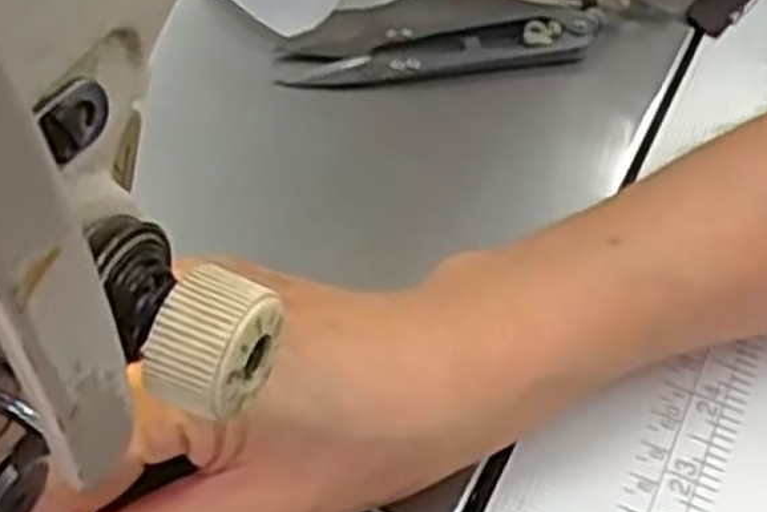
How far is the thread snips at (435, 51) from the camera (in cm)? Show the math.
Edges: (278, 74), (597, 33)
True span ≈ 10.6 cm
Span in pixels = √((597 - 278)² + (74 - 33)²) = 322 px
Focal length ≈ 1050 px
Distance = focal length × true span / span in pixels = 1050 × 10.6 / 322 = 34.6 cm
